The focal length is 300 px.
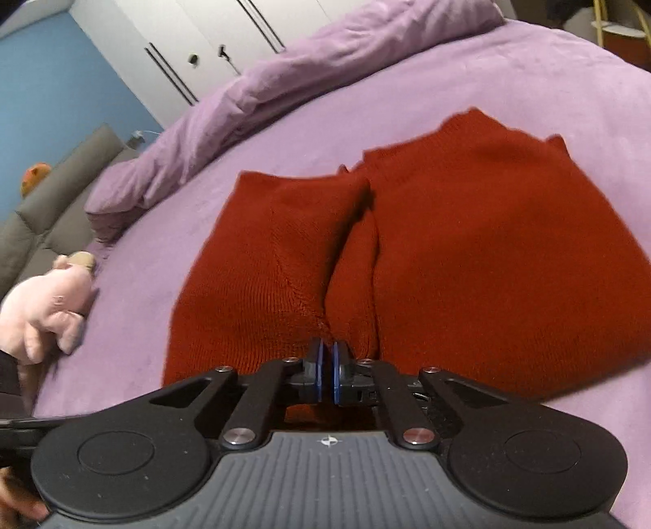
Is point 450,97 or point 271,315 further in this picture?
point 450,97

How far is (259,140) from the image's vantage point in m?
0.664

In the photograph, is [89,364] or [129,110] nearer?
[89,364]

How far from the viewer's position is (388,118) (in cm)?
37.0

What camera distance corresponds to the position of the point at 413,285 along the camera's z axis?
155 millimetres

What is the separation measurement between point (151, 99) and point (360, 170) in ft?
8.297

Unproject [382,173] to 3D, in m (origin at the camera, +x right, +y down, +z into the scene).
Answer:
(0.046, -0.089, 0.254)

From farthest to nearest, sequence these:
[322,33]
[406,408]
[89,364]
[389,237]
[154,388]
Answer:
1. [322,33]
2. [89,364]
3. [154,388]
4. [389,237]
5. [406,408]

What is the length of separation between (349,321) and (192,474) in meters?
0.110

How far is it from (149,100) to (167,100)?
0.188 metres

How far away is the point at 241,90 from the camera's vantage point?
0.683 meters

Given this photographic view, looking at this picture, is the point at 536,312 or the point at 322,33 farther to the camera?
the point at 322,33

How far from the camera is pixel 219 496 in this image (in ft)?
0.125

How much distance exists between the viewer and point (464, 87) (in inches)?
12.68

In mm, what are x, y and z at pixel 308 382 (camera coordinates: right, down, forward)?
(-7, 34, 93)

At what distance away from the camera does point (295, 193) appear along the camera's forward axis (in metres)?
0.203

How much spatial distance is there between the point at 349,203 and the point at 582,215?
0.143m

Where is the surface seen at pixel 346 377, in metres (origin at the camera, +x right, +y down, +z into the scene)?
(0.006, 0.034, 0.097)

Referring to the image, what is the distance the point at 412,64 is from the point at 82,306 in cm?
99.0

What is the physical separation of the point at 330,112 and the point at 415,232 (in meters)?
0.447

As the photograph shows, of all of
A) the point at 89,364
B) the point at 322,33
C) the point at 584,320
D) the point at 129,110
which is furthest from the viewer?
the point at 129,110

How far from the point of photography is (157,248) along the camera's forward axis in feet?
1.911

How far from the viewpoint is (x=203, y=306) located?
16.4cm
